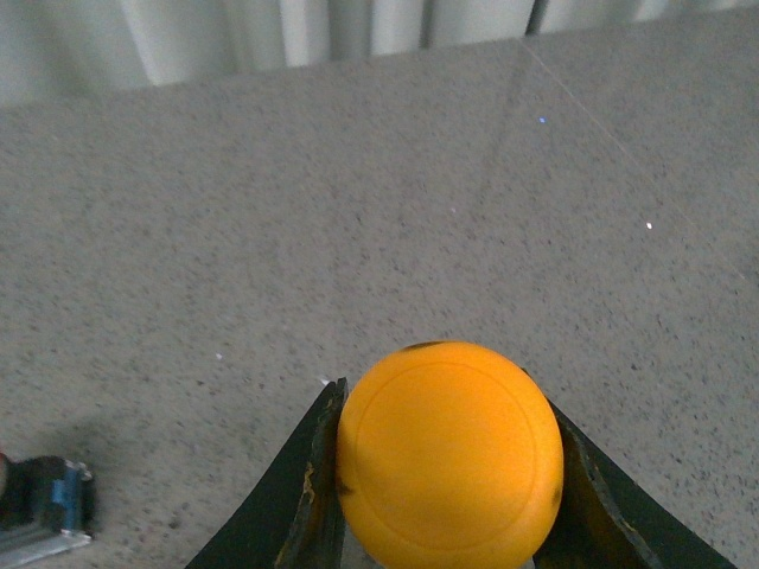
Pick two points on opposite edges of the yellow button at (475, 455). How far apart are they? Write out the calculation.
Actual size ~ 3.6 cm
Endpoints: (337, 455), (561, 455)
Apparent size = 561 - 337 = 224 px
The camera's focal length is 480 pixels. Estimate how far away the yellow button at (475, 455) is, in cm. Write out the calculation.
Depth = focal length * actual size / apparent size = 480 * 3.6 / 224 = 7.7 cm
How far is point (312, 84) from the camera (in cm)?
40.9
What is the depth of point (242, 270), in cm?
28.2
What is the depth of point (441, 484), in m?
0.07
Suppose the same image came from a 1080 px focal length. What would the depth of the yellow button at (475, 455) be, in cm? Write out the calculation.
Depth = focal length * actual size / apparent size = 1080 * 3.6 / 224 = 17.4 cm
